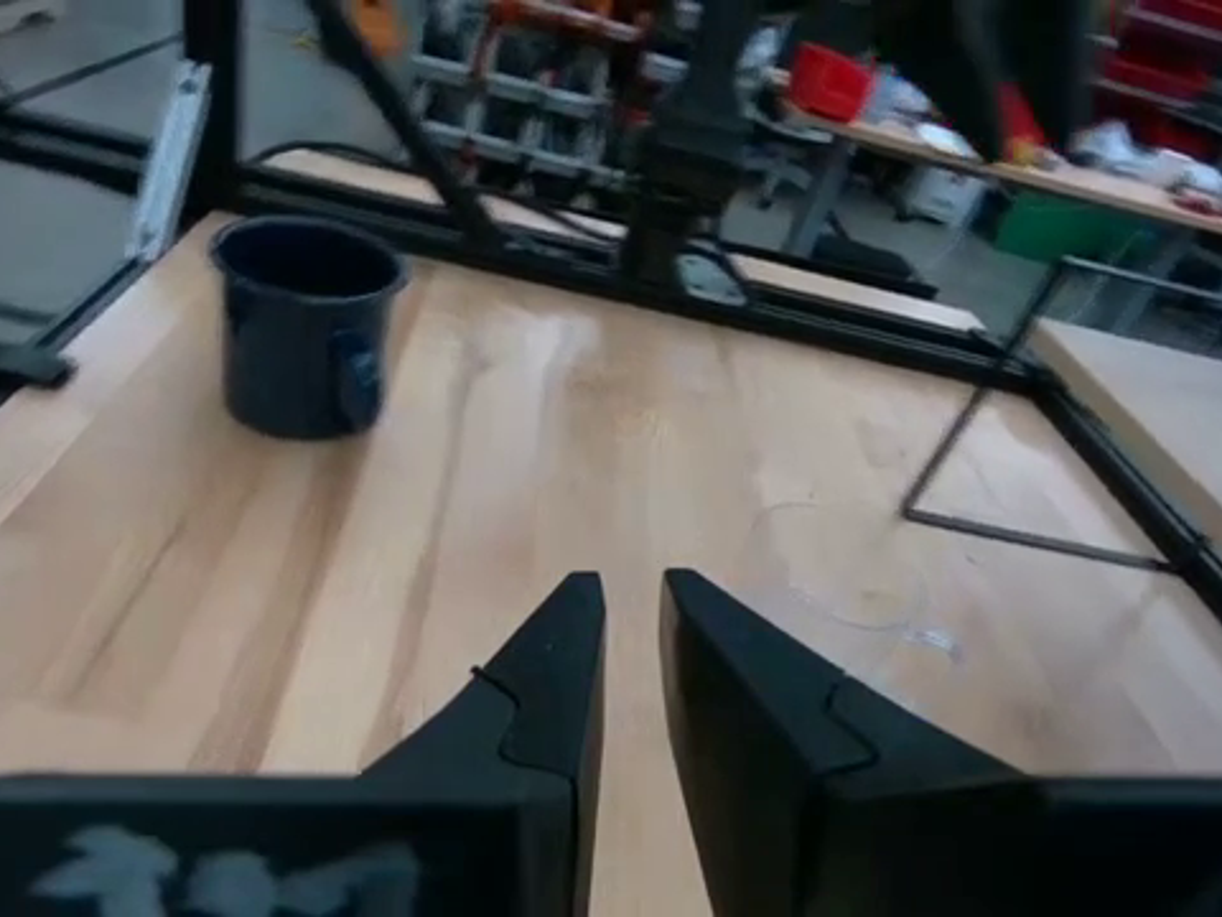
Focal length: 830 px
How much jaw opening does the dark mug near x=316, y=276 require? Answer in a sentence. Measured across, the dark mug near x=316, y=276 comes to 8.0 cm.
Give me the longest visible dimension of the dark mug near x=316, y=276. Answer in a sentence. The maximum extent of the dark mug near x=316, y=276 is roughly 12.6 cm.
